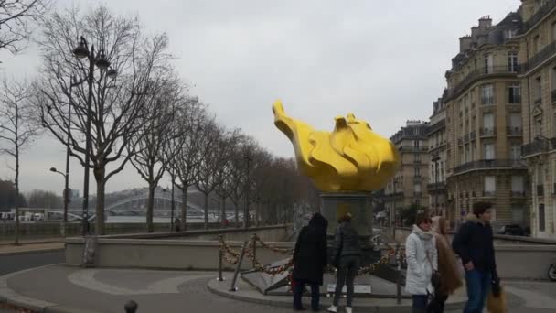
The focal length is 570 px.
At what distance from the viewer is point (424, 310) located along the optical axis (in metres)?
7.49

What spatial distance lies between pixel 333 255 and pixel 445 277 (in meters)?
2.37

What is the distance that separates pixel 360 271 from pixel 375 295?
69cm

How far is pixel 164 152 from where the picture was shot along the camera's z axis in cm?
4300

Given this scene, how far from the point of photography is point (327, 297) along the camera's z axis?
37.0ft

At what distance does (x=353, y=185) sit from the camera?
1338 cm

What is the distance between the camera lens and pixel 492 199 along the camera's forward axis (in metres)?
56.8

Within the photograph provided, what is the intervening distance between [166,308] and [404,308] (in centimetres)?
436

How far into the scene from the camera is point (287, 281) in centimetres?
1177

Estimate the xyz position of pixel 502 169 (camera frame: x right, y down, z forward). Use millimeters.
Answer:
(22579, 1334, 56844)

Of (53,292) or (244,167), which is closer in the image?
(53,292)

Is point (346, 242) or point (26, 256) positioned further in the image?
point (26, 256)

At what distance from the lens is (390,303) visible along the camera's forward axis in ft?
35.3

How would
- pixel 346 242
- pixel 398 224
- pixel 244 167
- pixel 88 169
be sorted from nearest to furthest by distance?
pixel 346 242 < pixel 88 169 < pixel 244 167 < pixel 398 224

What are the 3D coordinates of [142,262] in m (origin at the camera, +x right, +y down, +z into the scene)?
(-4.08, 3.17, 16.97)

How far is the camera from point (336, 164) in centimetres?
1328

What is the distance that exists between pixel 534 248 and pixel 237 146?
157 feet

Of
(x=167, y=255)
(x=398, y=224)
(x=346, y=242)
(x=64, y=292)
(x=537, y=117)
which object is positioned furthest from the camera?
(x=398, y=224)

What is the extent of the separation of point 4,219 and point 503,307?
81.2 meters

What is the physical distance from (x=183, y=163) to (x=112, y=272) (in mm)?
32588

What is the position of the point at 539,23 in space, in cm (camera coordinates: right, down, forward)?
(2006, -1023, 4344)

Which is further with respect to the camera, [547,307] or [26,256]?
[26,256]

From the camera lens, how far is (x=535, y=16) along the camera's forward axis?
43969mm
